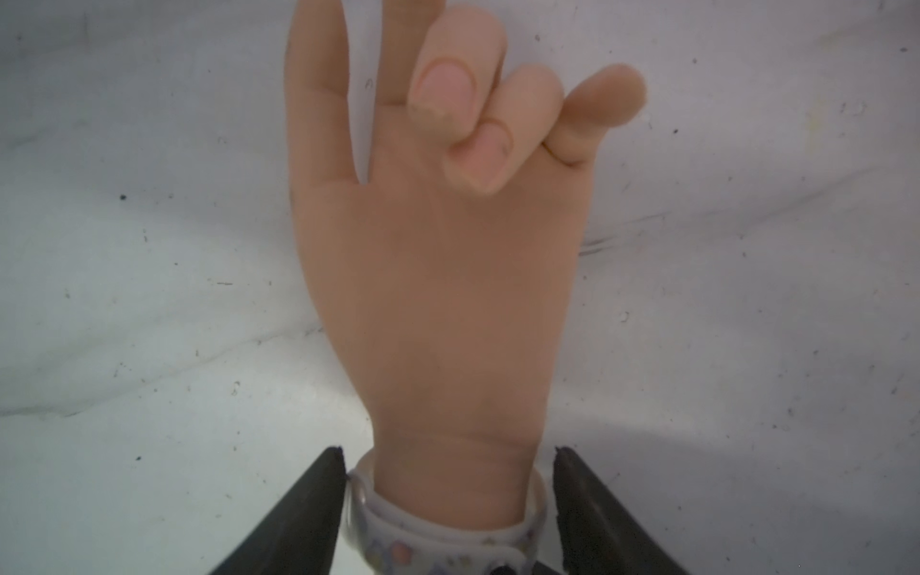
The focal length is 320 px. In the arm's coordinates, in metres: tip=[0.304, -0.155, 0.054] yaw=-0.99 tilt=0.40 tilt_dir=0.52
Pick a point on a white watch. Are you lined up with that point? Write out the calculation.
White watch: at (438, 545)
Going straight down, the gripper lands at: (452, 466)
Offset right in the image ≈ -0.004 m
Offset up in the image ≈ -0.012 m
Image right, in the arm's axes = (cos(yaw), sin(yaw)) = (cos(-0.99), sin(-0.99)) = (0.549, -0.836)
Image up, in the arm's axes = (-sin(yaw), cos(yaw)) = (0.836, 0.549)
Move = offset right × image right + offset up × image up = -0.004 × (0.549, -0.836) + (-0.012) × (0.836, 0.549) = (-0.012, -0.003) m
Target = tip + move = (0.304, -0.155) + (-0.012, -0.003) = (0.292, -0.158) m
Length of the move = √((-0.012)² + (-0.003)²) = 0.012 m
Lined up (within 0.02 m)? 0.012 < 0.02, so yes
